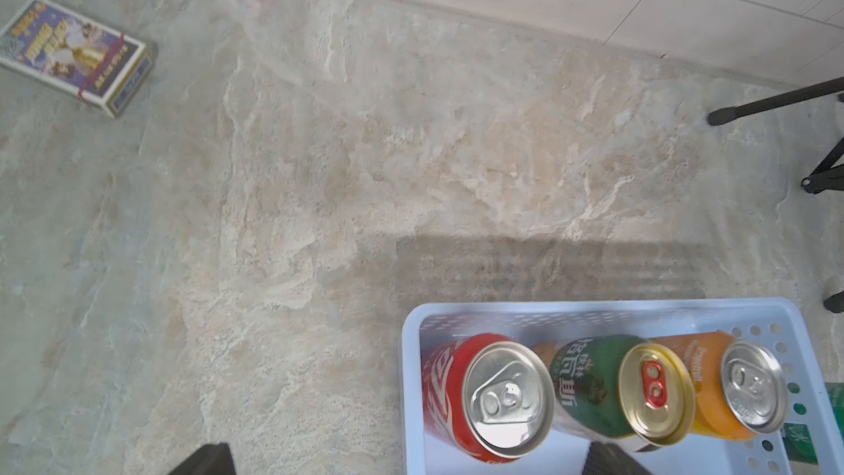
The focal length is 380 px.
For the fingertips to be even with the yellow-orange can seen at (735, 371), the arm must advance 11.5 centimetres.
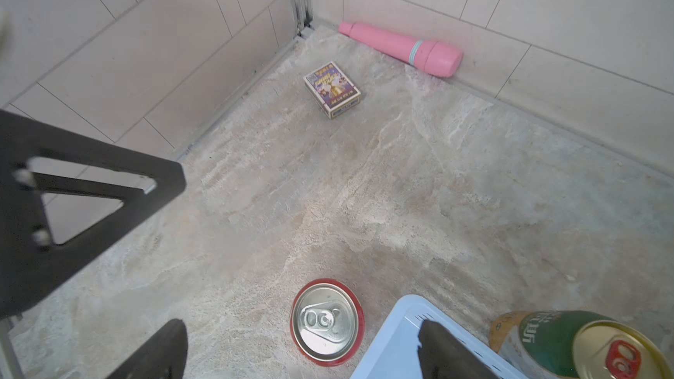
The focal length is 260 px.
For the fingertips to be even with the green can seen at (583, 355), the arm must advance 5.0 centimetres.
